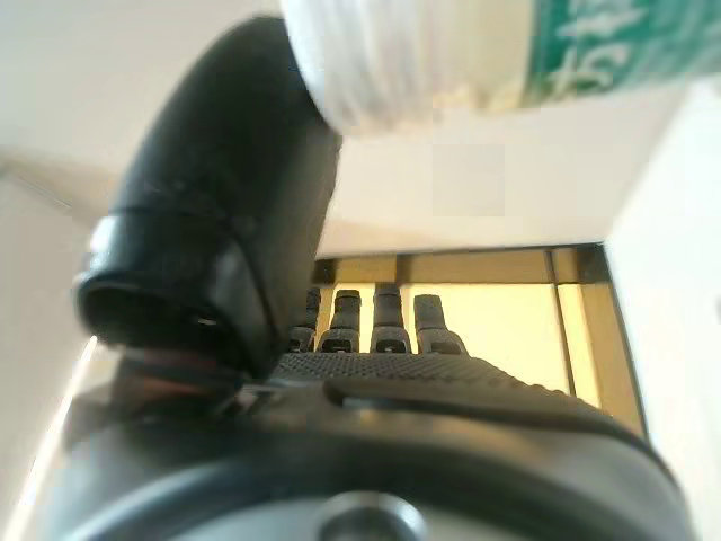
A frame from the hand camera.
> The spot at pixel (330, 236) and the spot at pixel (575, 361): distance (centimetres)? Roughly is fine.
About 40 cm apart.
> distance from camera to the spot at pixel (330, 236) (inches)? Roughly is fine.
Close to 20 in.
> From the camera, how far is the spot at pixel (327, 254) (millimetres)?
549 mm, roughly.
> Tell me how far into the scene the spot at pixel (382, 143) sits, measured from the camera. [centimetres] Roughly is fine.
The depth is 35 cm.
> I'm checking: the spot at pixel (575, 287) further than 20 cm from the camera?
yes
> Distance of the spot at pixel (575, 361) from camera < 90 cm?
yes
